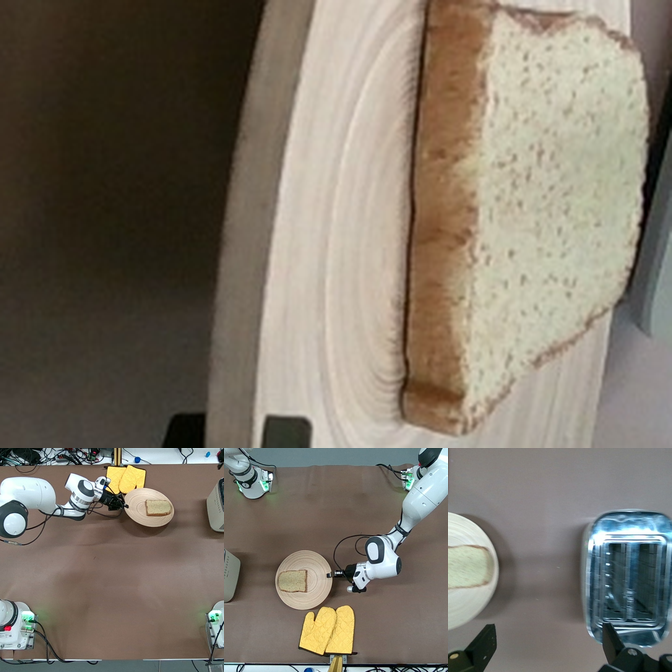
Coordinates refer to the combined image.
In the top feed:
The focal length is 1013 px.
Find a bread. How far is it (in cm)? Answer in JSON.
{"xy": [540, 202], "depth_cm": 26.5}
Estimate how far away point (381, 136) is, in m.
0.219
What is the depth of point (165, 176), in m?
0.240
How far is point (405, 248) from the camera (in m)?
0.236
